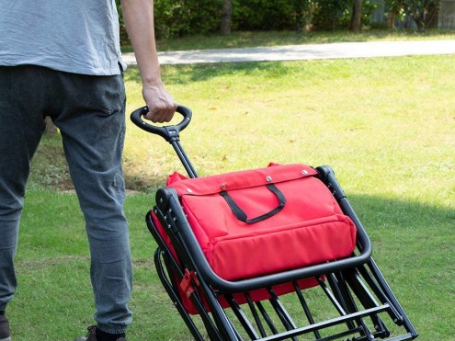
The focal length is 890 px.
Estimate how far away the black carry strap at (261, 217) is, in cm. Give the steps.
Edge pixels: (229, 208), (286, 200)
Actual size ≈ 19.4 cm
Size in the image = √((286 - 229)² + (208 - 200)²) = 58 px
Depth = focal length × actual size / size in the image = 890 × 19.4 / 58 = 297.7 cm
